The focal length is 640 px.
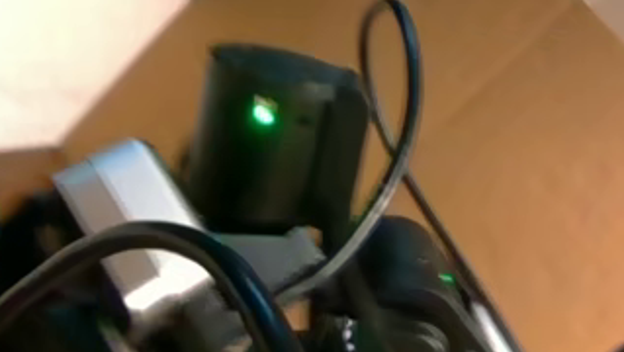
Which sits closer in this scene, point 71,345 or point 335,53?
point 71,345

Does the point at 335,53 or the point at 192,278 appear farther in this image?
the point at 335,53

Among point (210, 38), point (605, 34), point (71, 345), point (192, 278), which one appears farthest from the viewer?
point (210, 38)

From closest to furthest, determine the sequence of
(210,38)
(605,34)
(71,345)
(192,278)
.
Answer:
(192,278) → (71,345) → (605,34) → (210,38)

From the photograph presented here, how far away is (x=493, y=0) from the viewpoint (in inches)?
35.23

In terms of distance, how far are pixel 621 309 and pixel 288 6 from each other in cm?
65.8

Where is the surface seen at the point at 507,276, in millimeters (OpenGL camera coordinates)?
(288, -147, -945)

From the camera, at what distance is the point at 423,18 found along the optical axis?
3.020 ft

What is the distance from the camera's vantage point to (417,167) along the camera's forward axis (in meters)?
0.955

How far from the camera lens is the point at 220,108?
0.231 metres

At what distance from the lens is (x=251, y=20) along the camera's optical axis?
98.3 centimetres

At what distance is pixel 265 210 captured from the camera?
24.0 cm

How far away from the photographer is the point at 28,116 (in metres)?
0.953

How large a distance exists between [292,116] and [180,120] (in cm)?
83.7

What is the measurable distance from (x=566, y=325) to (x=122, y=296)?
0.899 metres

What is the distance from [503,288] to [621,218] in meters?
0.194

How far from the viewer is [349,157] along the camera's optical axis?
0.810 feet

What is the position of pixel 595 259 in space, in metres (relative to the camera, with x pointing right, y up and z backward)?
(0.406, -0.118, -0.912)

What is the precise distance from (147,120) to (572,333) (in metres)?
0.734

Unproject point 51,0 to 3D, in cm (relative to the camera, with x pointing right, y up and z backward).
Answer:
(-31.7, 21.4, -76.3)

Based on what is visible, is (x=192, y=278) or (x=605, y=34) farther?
(x=605, y=34)

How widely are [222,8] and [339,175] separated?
80.5 centimetres

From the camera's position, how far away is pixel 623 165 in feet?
2.914
